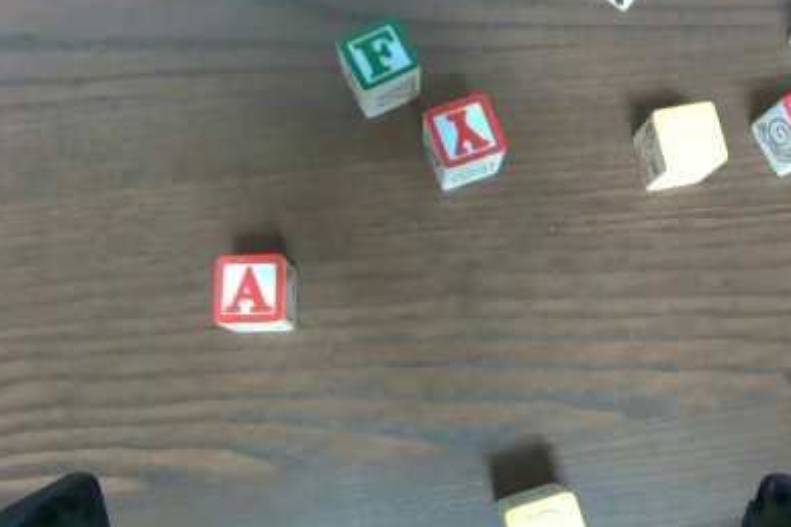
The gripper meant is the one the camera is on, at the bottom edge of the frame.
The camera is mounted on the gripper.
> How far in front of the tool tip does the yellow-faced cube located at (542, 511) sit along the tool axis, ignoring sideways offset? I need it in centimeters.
around 13.2 cm
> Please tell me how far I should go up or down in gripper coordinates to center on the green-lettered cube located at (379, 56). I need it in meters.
up by 0.029 m
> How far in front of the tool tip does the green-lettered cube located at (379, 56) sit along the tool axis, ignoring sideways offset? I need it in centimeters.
around 25.5 cm
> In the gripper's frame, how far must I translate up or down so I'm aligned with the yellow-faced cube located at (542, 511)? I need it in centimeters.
down by 13.4 cm
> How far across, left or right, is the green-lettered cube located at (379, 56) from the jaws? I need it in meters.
left by 0.020 m
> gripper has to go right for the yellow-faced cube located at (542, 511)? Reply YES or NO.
YES
